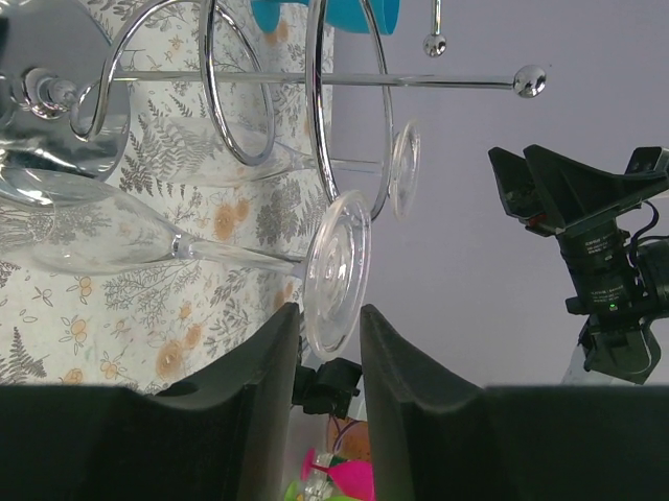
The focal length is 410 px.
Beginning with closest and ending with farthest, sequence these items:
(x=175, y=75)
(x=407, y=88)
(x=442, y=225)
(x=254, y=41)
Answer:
1. (x=175, y=75)
2. (x=254, y=41)
3. (x=407, y=88)
4. (x=442, y=225)

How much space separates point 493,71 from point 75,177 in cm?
69.9

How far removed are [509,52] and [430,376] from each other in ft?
2.595

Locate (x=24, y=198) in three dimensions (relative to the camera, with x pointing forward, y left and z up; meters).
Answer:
(0.268, 0.208, 0.038)

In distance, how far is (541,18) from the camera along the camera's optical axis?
2.231 ft

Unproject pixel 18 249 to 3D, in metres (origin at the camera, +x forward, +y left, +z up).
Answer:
(0.276, 0.219, 0.004)

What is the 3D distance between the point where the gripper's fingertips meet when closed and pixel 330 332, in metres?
0.021

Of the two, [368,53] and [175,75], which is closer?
[175,75]

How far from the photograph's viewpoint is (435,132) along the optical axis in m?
0.792

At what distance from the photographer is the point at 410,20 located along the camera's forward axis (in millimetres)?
745

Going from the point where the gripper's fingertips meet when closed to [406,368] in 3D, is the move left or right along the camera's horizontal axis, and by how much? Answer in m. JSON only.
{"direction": "right", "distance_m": 0.018}

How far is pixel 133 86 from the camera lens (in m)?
0.346

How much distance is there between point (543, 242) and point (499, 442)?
2.804ft

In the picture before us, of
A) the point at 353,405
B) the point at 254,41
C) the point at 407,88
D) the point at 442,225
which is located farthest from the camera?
the point at 442,225

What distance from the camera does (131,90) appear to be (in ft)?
1.134

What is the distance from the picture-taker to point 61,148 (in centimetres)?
27.7

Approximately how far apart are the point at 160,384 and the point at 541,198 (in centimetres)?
43.1

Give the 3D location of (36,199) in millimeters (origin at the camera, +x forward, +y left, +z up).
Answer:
(275, 206, 38)

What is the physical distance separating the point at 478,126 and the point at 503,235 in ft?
0.717

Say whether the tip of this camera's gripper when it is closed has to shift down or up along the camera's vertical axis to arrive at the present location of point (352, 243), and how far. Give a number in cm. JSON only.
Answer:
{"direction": "up", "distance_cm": 2.4}

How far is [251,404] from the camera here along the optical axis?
2.45 inches

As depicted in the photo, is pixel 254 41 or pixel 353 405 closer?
pixel 254 41

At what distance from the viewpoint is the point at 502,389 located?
35mm

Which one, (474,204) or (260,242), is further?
(474,204)

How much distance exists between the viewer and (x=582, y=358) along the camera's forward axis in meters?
0.488

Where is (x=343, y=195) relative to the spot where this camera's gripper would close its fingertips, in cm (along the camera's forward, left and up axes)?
(0.6, -0.6, 4.2)

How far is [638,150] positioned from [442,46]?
1.092 ft
